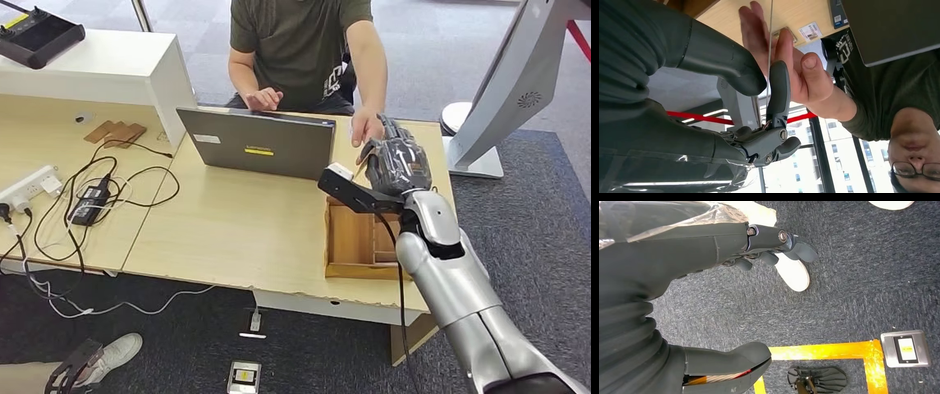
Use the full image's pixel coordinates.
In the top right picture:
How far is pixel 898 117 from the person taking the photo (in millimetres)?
564

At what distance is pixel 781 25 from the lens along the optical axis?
17.90 inches

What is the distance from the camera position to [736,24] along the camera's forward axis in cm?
45.0

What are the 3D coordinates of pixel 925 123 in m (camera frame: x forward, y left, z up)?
(0.510, -0.467, -0.074)

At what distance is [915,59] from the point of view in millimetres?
543

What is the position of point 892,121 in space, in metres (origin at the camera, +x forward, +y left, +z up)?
(0.588, -0.423, -0.078)

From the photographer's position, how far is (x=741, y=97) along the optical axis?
133.7 centimetres

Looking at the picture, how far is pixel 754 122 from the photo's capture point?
4.483 ft

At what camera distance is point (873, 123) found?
618 mm

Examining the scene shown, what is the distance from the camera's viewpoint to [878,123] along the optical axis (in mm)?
618

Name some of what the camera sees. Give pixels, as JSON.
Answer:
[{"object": "thin card", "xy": [770, 24]}, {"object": "small printed white card", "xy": [810, 32]}]
